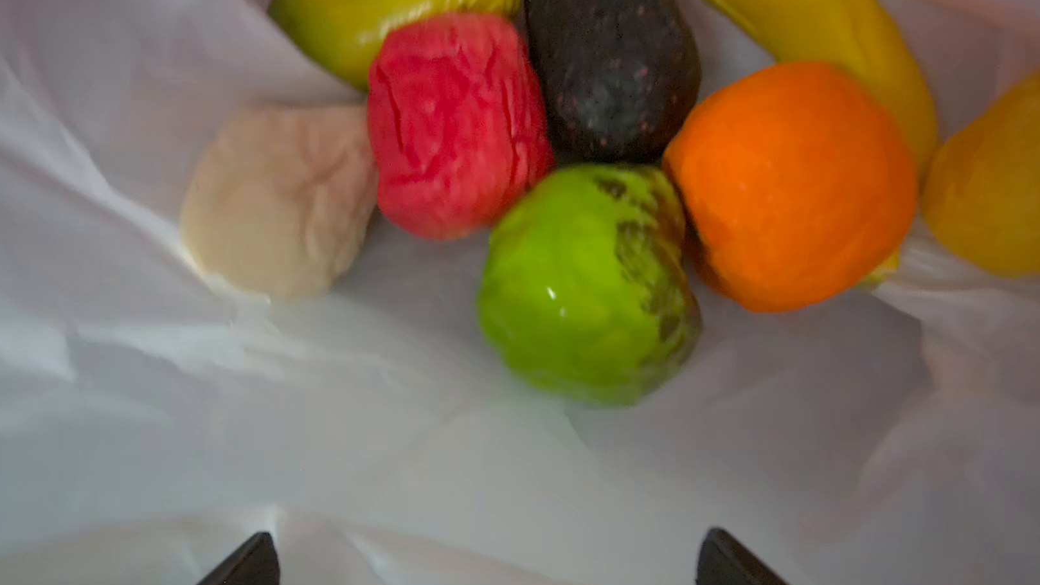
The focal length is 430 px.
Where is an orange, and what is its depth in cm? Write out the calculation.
Pixel: (788, 156)
Opposite edges: (752, 74), (837, 294)
Size in the image = sqrt((837 - 752)**2 + (294 - 74)**2) = 236 px
Real size ~ 7.2 cm
Distance = focal length * real size / size in the image = 430 * 7.2 / 236 = 13.1 cm
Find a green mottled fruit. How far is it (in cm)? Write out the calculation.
Pixel: (587, 303)
Opposite edges: (482, 284), (687, 284)
Size in the image = 687 - 482 = 205 px
Real size ~ 6.7 cm
Distance = focal length * real size / size in the image = 430 * 6.7 / 205 = 14.1 cm
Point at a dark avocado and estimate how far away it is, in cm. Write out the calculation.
Pixel: (612, 46)
Opposite edges: (531, 58), (692, 36)
Size in the image = sqrt((692 - 531)**2 + (58 - 36)**2) = 162 px
Real size ~ 5.5 cm
Distance = focal length * real size / size in the image = 430 * 5.5 / 162 = 14.6 cm
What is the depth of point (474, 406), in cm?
19.7
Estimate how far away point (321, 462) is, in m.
0.21
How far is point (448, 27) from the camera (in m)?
0.15
